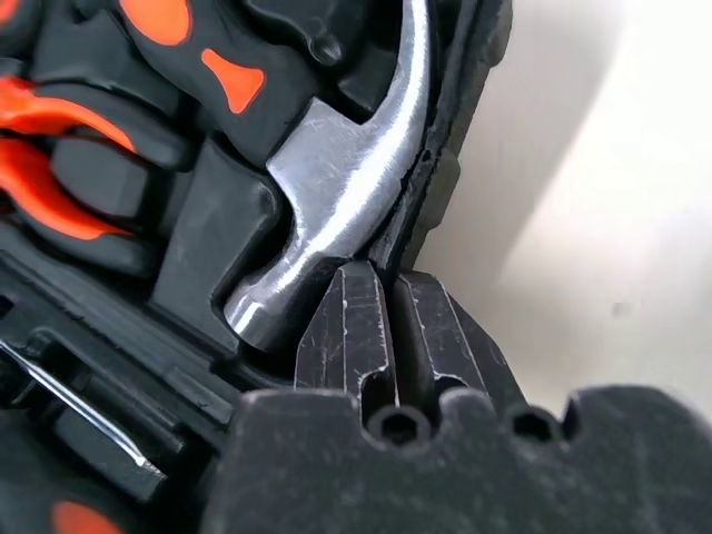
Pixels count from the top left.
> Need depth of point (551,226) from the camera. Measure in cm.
12.5 cm
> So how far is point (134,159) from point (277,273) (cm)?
6.8 cm
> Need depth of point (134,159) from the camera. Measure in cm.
13.9 cm
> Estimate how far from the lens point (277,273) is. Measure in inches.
4.4 in
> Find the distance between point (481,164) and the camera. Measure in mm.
133 mm
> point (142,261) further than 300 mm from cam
no
